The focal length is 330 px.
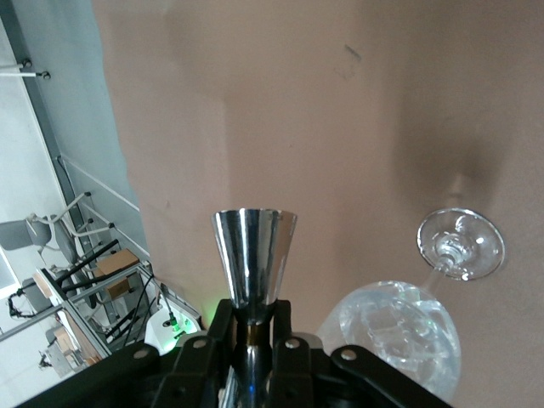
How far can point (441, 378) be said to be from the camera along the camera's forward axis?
0.18 m

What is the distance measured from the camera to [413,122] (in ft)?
0.89

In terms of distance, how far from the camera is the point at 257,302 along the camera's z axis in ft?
0.47

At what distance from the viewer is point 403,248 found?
324 mm

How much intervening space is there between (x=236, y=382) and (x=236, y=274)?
0.146 ft

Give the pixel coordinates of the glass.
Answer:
(399,326)

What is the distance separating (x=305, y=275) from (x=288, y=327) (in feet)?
1.02

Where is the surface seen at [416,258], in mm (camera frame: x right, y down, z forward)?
(138, 50, 318)

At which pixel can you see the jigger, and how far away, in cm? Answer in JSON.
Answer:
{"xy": [252, 266], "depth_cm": 14.1}

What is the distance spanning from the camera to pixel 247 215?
0.14 m

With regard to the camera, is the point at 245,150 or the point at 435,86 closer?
the point at 435,86

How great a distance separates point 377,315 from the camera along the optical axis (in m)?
0.20

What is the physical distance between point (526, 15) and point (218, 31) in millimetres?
296

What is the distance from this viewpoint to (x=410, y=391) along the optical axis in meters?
0.09

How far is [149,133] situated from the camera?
578 mm

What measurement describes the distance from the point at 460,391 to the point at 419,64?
12.87 inches

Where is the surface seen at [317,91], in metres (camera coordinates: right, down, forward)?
(0.042, -0.114, 0.323)

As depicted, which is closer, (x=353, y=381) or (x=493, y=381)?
(x=353, y=381)

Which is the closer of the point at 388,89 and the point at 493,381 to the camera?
the point at 388,89
